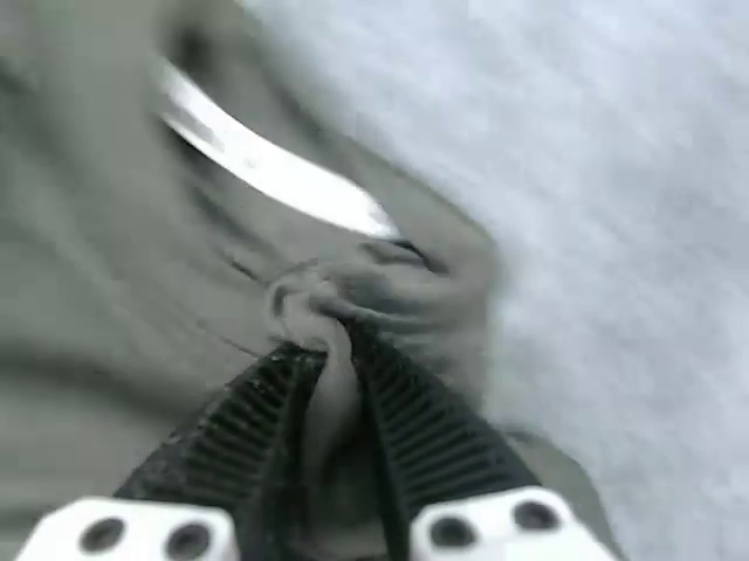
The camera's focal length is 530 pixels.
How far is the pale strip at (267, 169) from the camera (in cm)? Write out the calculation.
True span ≈ 1.1 cm
Edge pixels: (255, 188), (282, 147)
Span in pixels = √((282 − 255)² + (188 − 147)²) = 49 px
Distance = focal length × true span / span in pixels = 530 × 1.1 / 49 = 11.9 cm
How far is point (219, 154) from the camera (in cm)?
12.3
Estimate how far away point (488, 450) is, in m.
0.091
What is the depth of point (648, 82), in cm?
12.3
